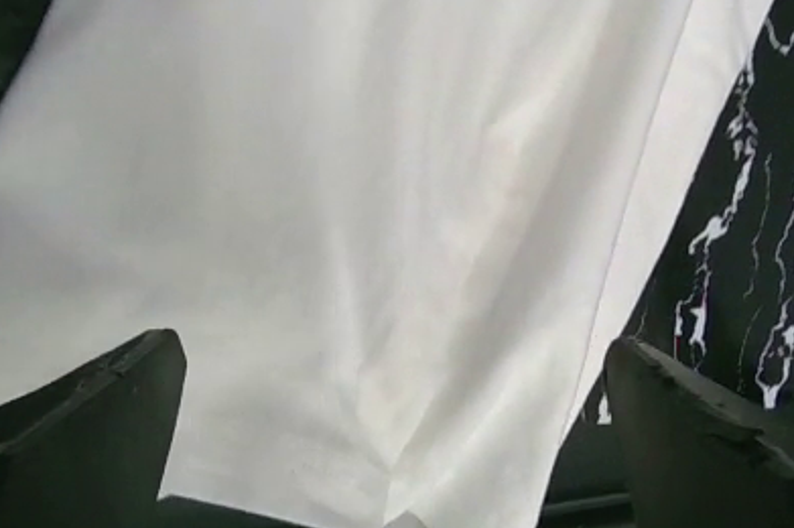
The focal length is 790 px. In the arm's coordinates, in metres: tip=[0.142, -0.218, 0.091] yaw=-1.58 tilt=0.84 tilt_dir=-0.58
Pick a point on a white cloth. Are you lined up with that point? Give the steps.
White cloth: at (340, 92)
Spot straight below the gripper: (254, 287)
Error right in the picture ~ 0.027 m
Error up in the picture ~ 0.051 m
Picture right, in the arm's axes = (cos(yaw), sin(yaw)) = (cos(-1.58), sin(-1.58)) = (-0.009, -1.000)
Picture up, in the arm's axes = (-sin(yaw), cos(yaw)) = (1.000, -0.009)
Move = error right * picture right + error up * picture up = 0.027 * (-0.009, -1.000) + 0.051 * (1.000, -0.009) = (0.051, -0.027) m
Target = tip + move = (0.142, -0.218) + (0.051, -0.027) = (0.193, -0.245) m
Distance to move = sqrt(0.051**2 + (-0.027)**2) = 0.058 m
Lined up (within 0.02 m)? 0.058 >= 0.02, so no
